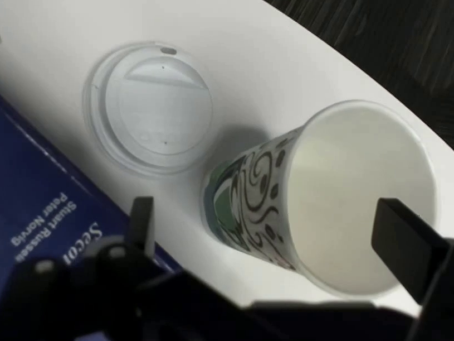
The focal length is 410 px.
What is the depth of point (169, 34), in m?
0.270
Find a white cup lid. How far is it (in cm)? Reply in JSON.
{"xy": [149, 94], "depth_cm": 24.7}
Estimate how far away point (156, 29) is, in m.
0.266
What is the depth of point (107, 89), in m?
0.238
